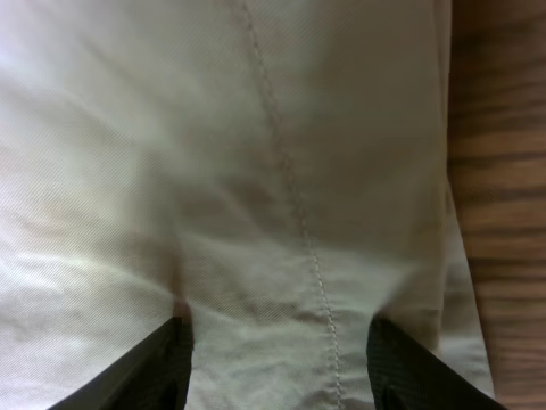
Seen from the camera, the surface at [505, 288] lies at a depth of 0.09 m.
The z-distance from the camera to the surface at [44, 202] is 0.09 m.
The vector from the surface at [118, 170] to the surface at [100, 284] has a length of 0.03 m.
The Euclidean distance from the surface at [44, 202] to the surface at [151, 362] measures 0.04 m.
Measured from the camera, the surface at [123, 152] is 0.08 m away.
